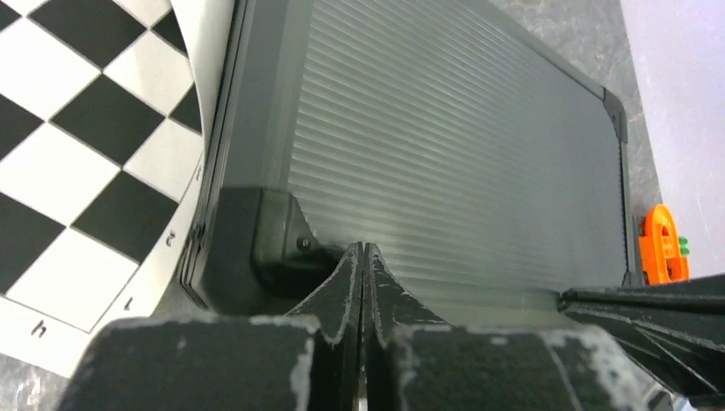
- Check which of point <287, 227> and point <450, 369> is farther from the camera.
A: point <287, 227> B: point <450, 369>
- A: point <287, 227>
- Compared with point <356, 175>, is point <470, 33> closer to the camera?
A: Yes B: No
- B: No
- If I'm looking through this camera, how far away is point <153, 269>?
A: 0.399 m B: 0.194 m
- B: 0.194 m
- Can you tell how far point <698, 370> is from the camera?
A: 0.199 m B: 0.126 m
- A: 0.199 m
